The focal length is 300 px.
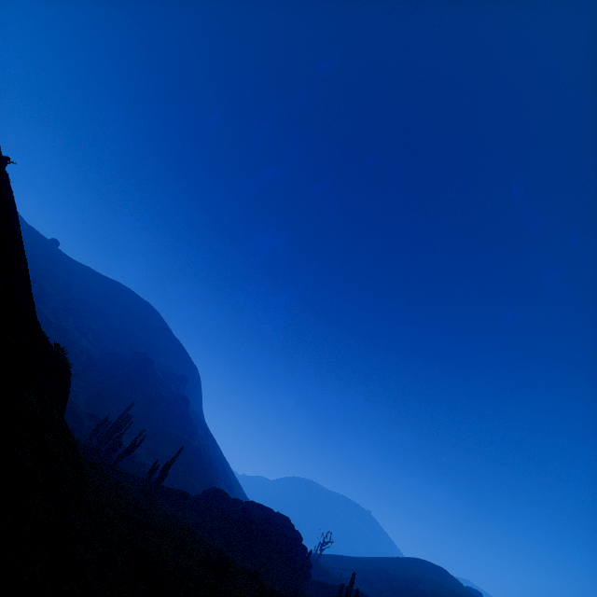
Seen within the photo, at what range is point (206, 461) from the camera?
226ft

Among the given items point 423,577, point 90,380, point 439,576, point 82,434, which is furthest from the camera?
point 439,576

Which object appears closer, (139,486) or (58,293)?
(139,486)

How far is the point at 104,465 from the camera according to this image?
78.8ft

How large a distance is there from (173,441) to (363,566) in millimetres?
53719

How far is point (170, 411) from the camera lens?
71.4 meters

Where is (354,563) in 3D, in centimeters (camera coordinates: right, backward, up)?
(1361, -7200, -6401)

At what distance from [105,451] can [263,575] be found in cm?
1850

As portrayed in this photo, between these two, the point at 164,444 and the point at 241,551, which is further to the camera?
the point at 164,444

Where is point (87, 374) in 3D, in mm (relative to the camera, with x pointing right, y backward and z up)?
(-44327, -62625, -15950)

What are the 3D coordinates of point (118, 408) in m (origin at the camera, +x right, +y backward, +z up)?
(-36.26, -59.97, -22.02)

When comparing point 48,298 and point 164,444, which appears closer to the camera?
point 164,444

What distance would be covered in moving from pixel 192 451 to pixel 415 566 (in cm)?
6273

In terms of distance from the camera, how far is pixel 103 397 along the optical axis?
5966cm

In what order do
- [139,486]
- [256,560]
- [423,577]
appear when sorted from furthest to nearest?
[423,577], [256,560], [139,486]

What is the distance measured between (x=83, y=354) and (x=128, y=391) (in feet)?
43.3

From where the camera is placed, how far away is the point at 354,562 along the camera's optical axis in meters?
73.8

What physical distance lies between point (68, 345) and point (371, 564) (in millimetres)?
86165

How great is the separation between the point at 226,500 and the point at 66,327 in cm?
6039

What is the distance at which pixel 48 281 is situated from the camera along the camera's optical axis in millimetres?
78812

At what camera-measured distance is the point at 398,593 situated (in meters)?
59.8

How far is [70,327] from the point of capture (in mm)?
71938

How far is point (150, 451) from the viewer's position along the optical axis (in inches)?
2250
